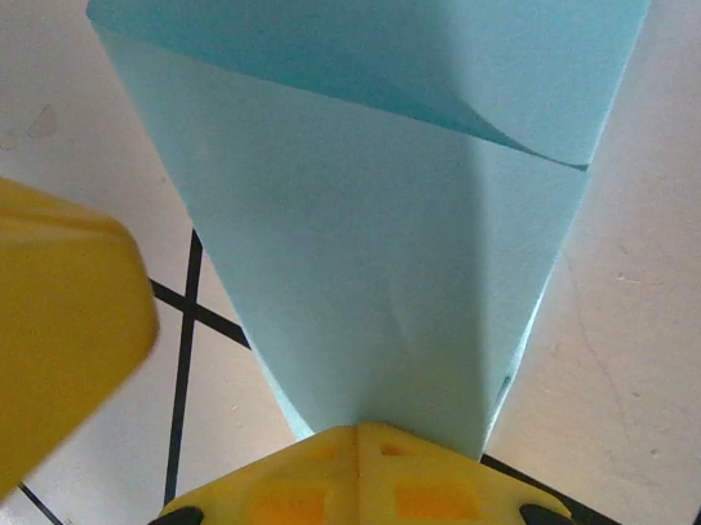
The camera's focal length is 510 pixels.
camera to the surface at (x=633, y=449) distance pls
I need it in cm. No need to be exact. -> The depth is 7 centimetres.
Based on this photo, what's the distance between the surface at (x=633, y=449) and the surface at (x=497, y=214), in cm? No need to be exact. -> That's roughly 4 centimetres.
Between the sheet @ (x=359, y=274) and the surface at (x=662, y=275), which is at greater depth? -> The sheet @ (x=359, y=274) is further.
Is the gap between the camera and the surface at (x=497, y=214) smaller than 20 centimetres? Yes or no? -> Yes
